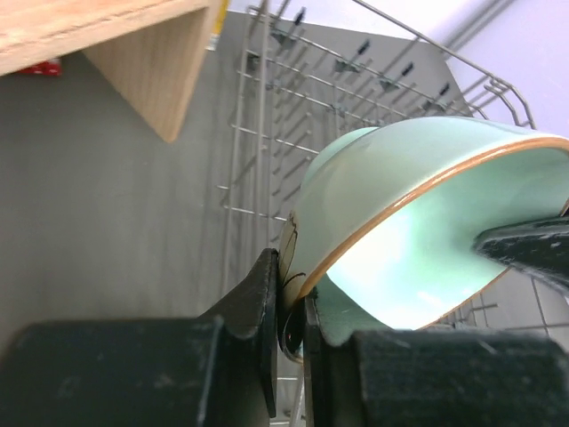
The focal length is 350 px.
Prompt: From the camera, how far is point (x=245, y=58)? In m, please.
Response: about 0.520m

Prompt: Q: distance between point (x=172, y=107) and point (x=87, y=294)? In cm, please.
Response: about 20.8cm

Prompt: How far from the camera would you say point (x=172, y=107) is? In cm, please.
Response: about 37.2cm

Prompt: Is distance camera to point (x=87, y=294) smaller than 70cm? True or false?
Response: true

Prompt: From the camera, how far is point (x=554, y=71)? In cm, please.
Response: about 66.6cm

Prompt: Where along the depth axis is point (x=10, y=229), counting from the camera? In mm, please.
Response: about 322mm

